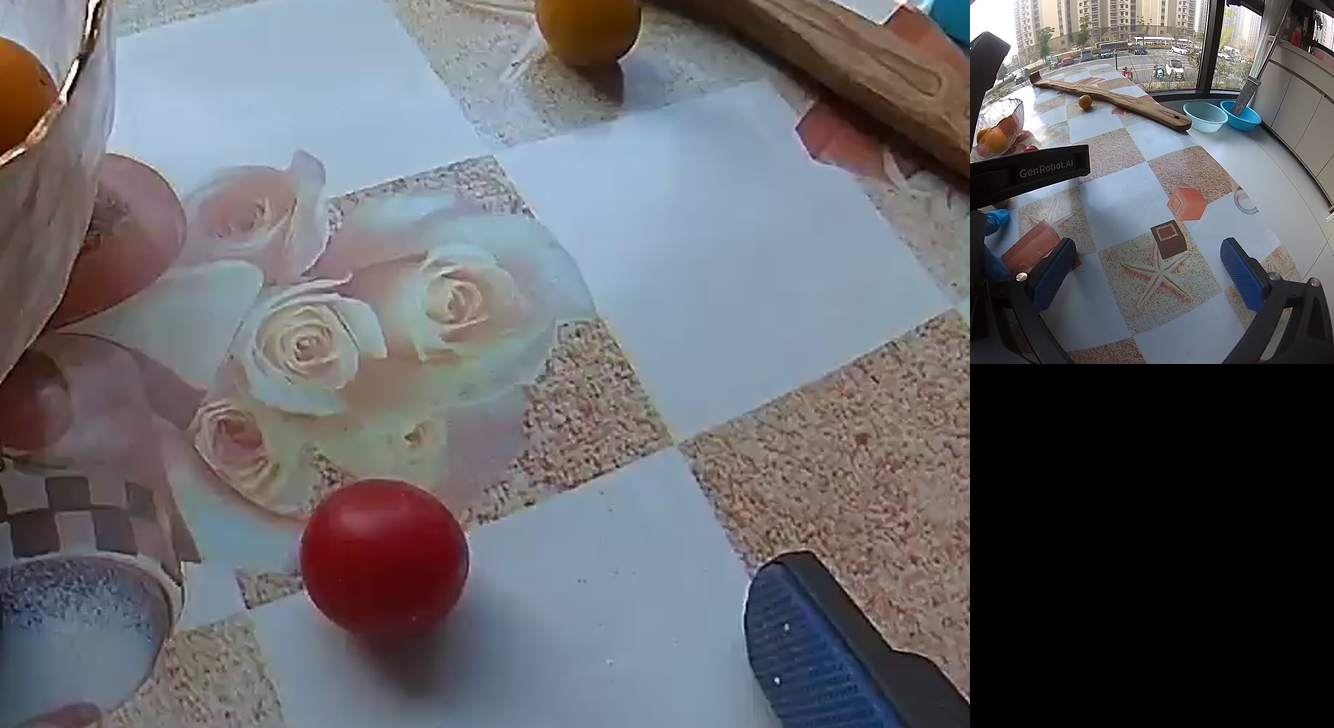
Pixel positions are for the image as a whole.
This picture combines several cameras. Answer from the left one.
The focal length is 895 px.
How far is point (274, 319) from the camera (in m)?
0.141
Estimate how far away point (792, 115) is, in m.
0.168
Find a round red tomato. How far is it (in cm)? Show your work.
Position in the image: (384, 557)
Edge pixels: (311, 513), (455, 607)
Apparent size = sqrt((455 - 311)^2 + (607 - 513)^2) = 172 px
True size: about 2.1 cm
Depth = focal length * true size / apparent size = 895 * 2.1 / 172 = 10.9 cm
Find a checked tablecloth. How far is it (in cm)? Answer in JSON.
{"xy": [649, 235], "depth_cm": 15.0}
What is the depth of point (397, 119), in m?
0.167
